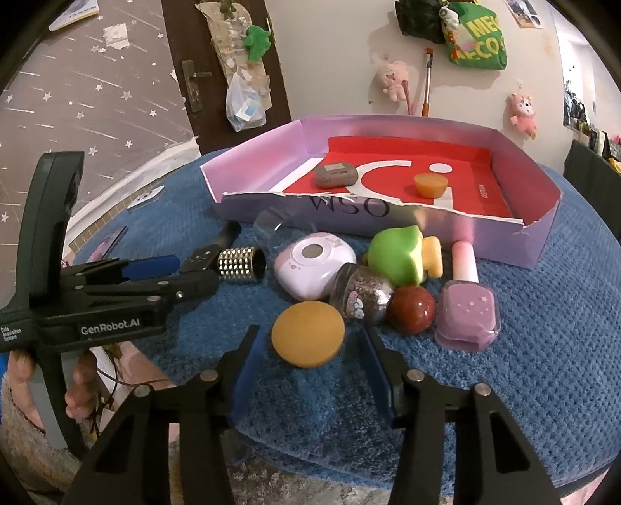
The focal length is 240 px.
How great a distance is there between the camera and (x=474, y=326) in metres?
0.097

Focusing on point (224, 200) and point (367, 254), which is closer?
point (367, 254)

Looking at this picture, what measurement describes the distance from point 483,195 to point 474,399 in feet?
0.775

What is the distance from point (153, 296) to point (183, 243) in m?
0.144

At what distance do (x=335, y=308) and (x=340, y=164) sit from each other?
0.210 metres

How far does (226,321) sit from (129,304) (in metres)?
0.069

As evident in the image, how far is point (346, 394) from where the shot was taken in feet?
0.341

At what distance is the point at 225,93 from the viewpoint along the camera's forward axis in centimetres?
84.1

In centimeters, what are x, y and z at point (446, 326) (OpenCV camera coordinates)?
(6.9, 2.9, 10.5)

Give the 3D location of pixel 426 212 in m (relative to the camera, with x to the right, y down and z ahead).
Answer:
(0.076, -0.037, 0.140)

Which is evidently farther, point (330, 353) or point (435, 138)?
point (435, 138)

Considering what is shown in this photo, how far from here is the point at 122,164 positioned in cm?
51.3

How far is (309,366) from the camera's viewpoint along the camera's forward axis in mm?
108

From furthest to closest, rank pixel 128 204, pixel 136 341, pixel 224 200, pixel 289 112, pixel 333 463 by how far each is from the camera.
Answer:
pixel 289 112 > pixel 128 204 > pixel 224 200 > pixel 136 341 > pixel 333 463

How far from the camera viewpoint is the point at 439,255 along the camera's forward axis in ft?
0.414

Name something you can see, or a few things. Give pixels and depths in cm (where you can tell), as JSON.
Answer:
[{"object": "chunky lilac nail-polish bottle", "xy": [467, 307], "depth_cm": 10.4}, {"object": "polished dark red ball", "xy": [411, 309], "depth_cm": 11.1}, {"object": "shallow cardboard tray", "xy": [543, 222]}, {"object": "glitter-filled jar", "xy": [359, 297], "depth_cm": 11.9}, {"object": "flat orange disc", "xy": [307, 334], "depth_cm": 11.5}, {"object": "rounded grey-brown case", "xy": [335, 175], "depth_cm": 25.1}]

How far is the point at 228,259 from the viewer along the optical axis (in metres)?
0.166

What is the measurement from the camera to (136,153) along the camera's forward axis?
0.545m
